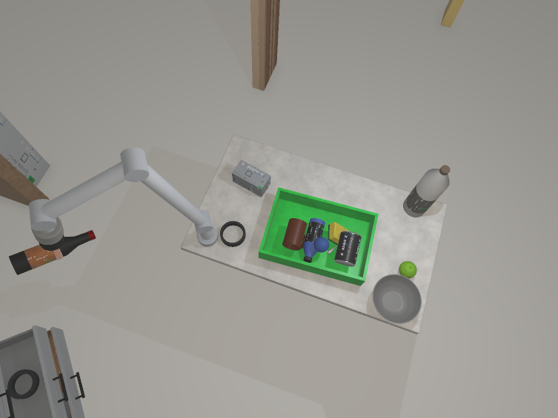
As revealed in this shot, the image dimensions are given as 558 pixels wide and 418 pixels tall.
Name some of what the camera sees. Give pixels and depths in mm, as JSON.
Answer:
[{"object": "bottle", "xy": [44, 255], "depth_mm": 1268}, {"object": "bowl", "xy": [396, 299], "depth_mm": 1538}, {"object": "box", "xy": [251, 178], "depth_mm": 1622}]

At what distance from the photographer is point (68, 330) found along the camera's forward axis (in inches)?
82.13

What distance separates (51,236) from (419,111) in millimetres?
2217

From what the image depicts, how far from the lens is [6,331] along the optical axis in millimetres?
2072

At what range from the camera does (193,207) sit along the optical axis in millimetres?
1316

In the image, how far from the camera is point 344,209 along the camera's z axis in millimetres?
1607

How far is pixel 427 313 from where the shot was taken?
2185 millimetres

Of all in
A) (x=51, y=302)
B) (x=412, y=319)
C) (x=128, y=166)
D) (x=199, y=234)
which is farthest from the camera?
(x=51, y=302)

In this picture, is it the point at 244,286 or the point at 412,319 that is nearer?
the point at 412,319

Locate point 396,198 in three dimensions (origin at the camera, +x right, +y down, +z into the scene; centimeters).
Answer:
(46.0, -4.0, 169.6)

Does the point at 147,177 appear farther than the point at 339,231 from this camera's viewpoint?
No

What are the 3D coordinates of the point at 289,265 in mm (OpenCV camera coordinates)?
(37, 202, 1558)

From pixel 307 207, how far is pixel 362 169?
93.5 cm

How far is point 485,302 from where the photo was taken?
2218mm

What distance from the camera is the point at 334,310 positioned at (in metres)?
2.17

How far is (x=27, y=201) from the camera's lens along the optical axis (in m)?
2.23

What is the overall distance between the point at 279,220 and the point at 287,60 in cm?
151.5

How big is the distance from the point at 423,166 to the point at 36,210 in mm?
2055
